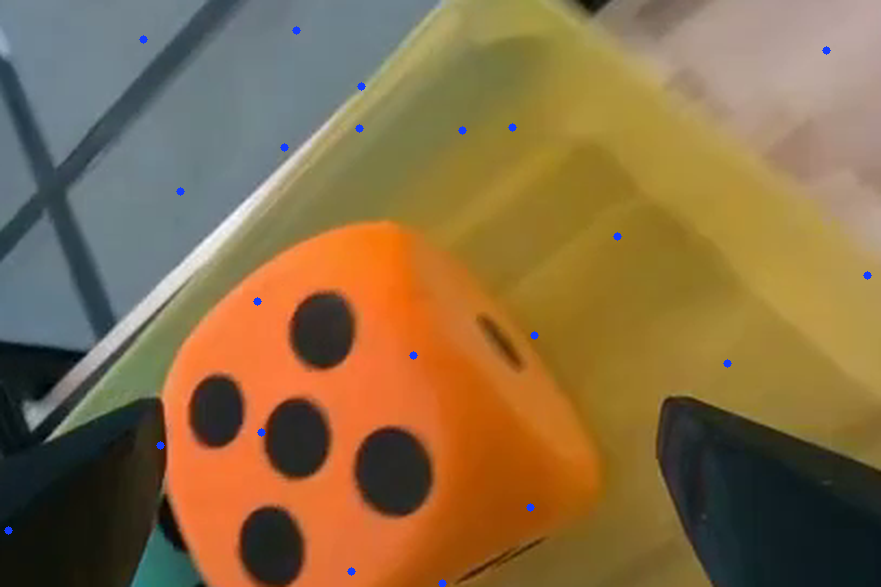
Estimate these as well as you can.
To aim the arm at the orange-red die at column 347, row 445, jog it 1.1 centimetres to the left and 1.8 centimetres down.
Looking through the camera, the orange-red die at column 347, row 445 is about 13.7 centimetres away.
